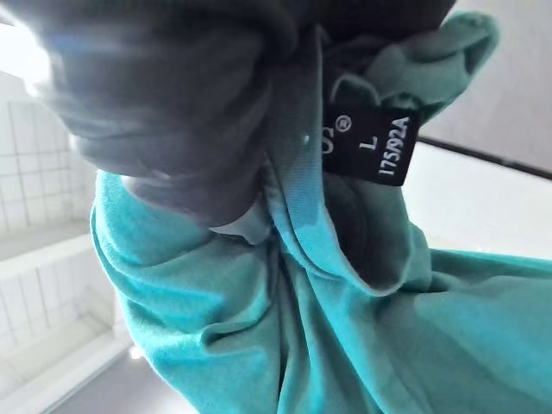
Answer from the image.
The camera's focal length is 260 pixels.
[request] Estimate the distance between the camera and pixel (501,288). Reply in plain English.
[reply] Pixel (501,288) sits about 9.4cm away.
[request] Tell me the distance from the viewpoint to pixel (153,245). Reply in plain English.
[reply] I'd estimate 8.0cm.
[request] Looking at this photo, what's the depth of pixel (283,216)? Reply in plain English.
[reply] About 7.3cm.
[request] If you measured from the camera, would pixel (268,174) or pixel (513,296) be closer? Reply in plain English.
[reply] Pixel (268,174) is the nearer one.
[request] I want to know how far pixel (193,199) is from the camera. Reply in plain English.
[reply] Roughly 6.2cm.
[request] Quick one: depth of pixel (304,231)? Reply in plain English.
[reply] 7.3cm.
